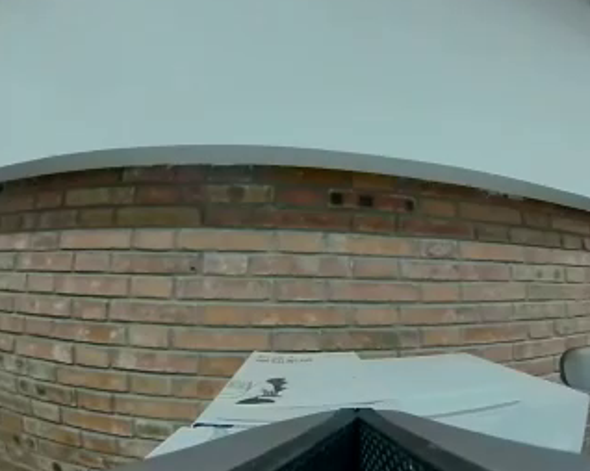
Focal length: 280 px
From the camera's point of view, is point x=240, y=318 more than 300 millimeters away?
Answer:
yes
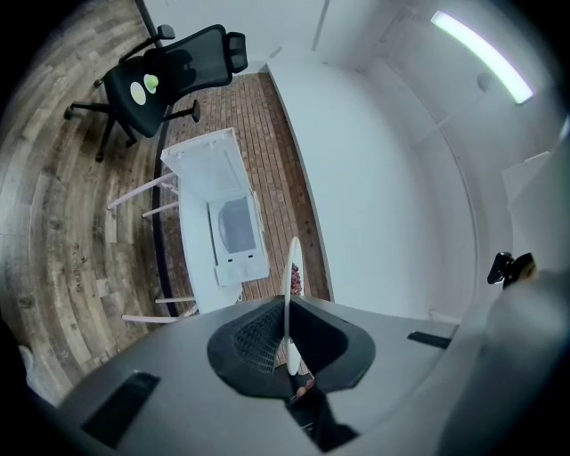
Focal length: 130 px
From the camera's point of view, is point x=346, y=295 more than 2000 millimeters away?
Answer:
no
